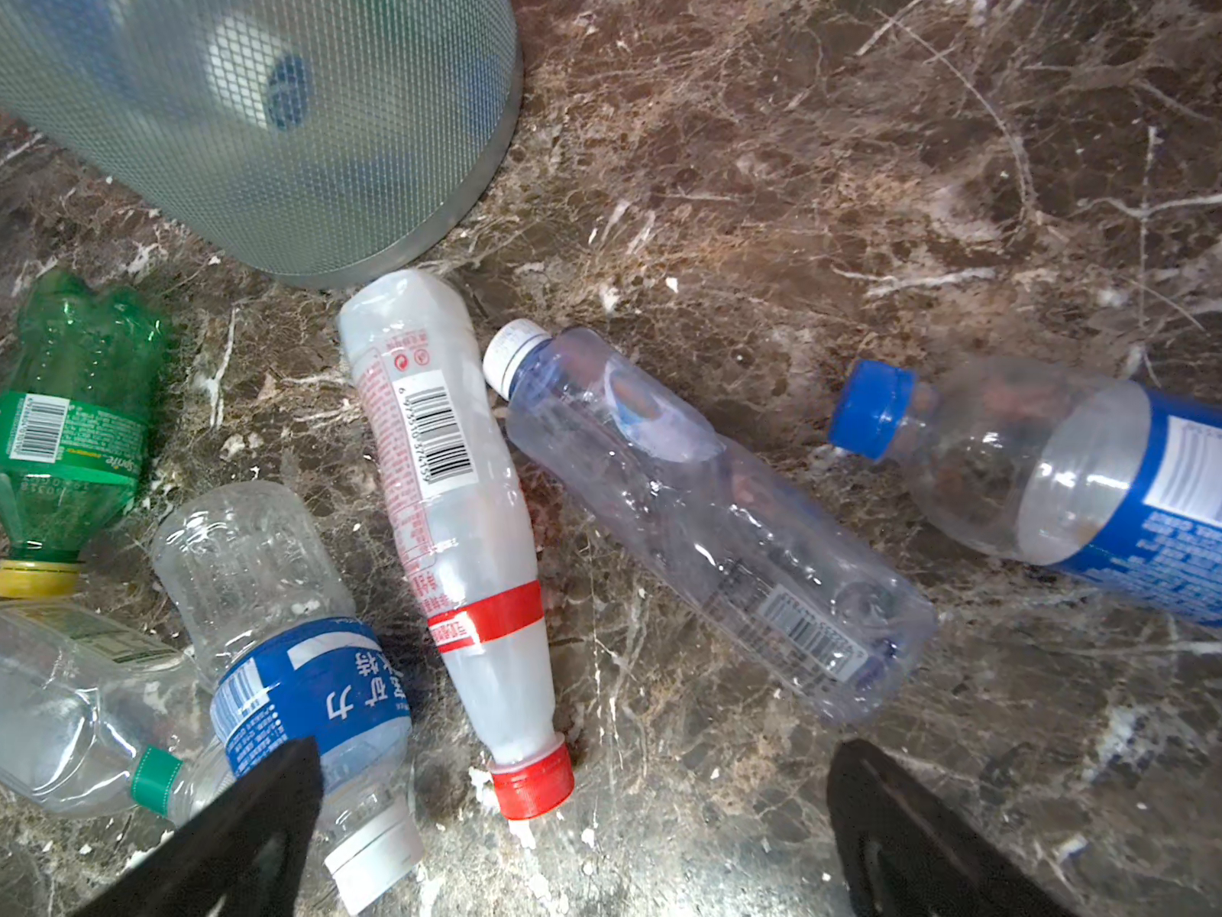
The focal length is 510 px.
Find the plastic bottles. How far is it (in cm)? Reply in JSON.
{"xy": [719, 523], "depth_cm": 16.6}
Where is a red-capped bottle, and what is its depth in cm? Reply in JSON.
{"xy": [456, 516], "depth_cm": 19.0}
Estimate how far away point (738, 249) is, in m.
0.24
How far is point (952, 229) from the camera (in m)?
0.22
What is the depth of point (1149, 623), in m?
0.18
